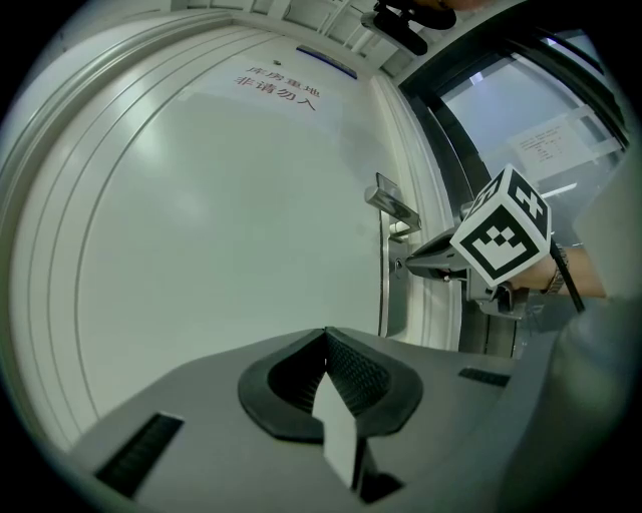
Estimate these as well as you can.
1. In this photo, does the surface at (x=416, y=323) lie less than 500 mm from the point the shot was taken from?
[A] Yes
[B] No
A
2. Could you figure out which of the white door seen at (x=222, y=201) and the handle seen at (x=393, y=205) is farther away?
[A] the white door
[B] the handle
B
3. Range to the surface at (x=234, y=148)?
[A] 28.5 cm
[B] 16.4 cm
B
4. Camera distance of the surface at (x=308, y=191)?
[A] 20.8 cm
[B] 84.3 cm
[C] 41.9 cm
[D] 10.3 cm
A
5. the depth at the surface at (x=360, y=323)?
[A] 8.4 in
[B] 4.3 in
A
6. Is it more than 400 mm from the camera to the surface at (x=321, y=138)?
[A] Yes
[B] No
B
